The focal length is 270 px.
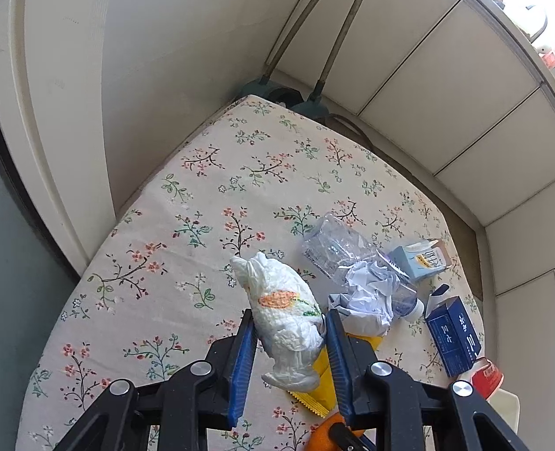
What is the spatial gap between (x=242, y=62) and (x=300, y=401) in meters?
0.763

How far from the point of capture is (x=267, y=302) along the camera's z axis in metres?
0.108

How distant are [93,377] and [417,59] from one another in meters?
1.035

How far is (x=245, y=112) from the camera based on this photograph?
399mm

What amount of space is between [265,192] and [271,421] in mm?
252

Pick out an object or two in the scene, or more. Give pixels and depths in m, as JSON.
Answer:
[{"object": "worktop", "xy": [187, 209], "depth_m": 0.278}, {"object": "crumpled white plastic bag", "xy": [286, 316], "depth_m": 0.105}]

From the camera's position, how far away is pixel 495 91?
61.3cm

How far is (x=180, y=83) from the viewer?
1.476 ft

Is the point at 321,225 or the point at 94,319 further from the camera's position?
the point at 321,225

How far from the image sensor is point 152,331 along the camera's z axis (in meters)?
0.207

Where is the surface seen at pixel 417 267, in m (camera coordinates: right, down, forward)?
(0.183, 0.053, 0.321)

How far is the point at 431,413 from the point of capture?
54 mm

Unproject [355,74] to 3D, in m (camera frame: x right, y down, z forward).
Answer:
(0.256, -0.524, 0.804)

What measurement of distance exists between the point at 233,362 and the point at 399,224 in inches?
15.20

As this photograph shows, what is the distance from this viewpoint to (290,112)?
43.6cm

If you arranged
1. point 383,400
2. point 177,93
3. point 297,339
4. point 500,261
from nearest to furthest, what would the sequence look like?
point 383,400, point 297,339, point 177,93, point 500,261

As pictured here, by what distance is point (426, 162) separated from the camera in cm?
95.2

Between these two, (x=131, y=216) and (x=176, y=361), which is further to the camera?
(x=131, y=216)
